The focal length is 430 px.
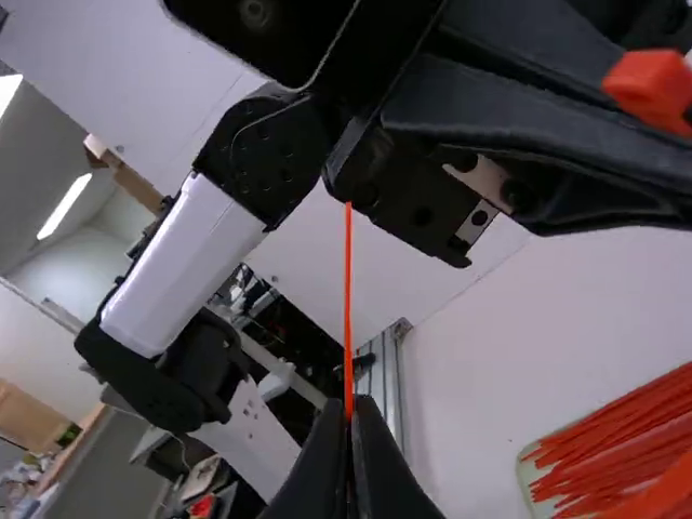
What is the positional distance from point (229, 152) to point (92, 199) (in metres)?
5.15

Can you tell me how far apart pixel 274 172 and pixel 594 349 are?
1.758 feet

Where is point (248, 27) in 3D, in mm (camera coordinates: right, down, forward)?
(-23, -55, 98)

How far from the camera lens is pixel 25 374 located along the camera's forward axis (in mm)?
3509

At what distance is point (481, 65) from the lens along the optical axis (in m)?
0.10

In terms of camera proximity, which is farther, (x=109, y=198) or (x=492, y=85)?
(x=109, y=198)

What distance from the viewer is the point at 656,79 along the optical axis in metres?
0.06

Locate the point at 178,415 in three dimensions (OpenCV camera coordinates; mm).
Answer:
(-142, 127, 355)

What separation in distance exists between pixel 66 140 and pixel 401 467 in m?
4.37

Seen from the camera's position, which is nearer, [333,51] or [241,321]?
[333,51]

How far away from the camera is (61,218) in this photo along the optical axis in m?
4.29

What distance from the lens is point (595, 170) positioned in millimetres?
77

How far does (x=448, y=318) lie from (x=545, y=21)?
32.29 inches

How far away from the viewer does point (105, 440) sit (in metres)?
2.64

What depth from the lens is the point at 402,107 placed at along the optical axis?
0.11 meters

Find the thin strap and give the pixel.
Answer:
(346, 293)

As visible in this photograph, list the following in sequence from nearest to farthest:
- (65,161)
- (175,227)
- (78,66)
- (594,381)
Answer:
(175,227) → (594,381) → (78,66) → (65,161)

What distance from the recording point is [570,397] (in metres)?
0.55
